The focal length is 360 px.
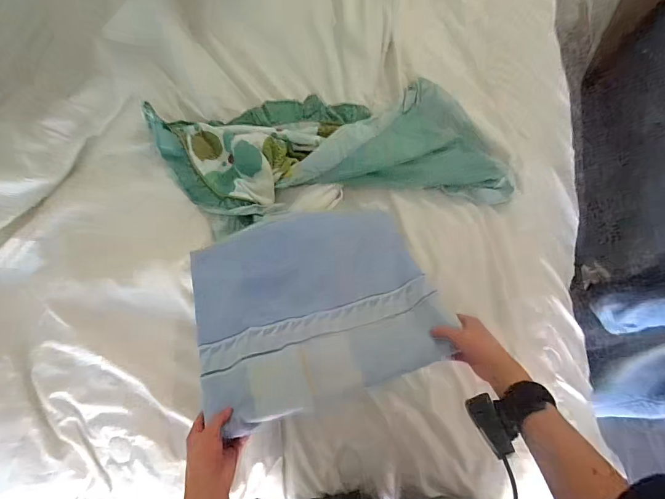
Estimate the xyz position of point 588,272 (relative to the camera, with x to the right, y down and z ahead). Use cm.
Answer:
(83.5, 7.5, 116.8)

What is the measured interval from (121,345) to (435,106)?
0.749m

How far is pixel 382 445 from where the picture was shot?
0.628 metres

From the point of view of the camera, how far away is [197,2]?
720mm

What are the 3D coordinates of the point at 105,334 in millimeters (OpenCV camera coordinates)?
(-379, 142, 598)

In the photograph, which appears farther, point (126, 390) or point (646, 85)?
point (646, 85)

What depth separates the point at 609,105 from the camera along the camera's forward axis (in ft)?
4.100

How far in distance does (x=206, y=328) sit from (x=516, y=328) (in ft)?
1.813

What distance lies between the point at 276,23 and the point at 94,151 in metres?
0.450

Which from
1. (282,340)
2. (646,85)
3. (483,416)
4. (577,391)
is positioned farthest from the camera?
(646,85)

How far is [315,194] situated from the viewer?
2.356 ft

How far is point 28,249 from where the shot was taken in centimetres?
59.2

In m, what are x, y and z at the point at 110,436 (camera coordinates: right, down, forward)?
(-0.374, 0.315, 0.604)

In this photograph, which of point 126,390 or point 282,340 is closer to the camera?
point 282,340

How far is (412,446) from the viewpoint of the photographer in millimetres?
627

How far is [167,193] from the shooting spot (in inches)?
27.53

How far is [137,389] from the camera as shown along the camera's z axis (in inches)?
23.90

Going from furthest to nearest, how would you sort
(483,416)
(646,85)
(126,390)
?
(646,85) > (126,390) > (483,416)

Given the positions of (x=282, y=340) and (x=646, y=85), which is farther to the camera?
(x=646, y=85)

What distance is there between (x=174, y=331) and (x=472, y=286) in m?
0.569

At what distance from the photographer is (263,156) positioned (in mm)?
703

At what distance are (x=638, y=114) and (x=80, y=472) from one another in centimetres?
170.9

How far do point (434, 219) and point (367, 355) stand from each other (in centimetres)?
31.6
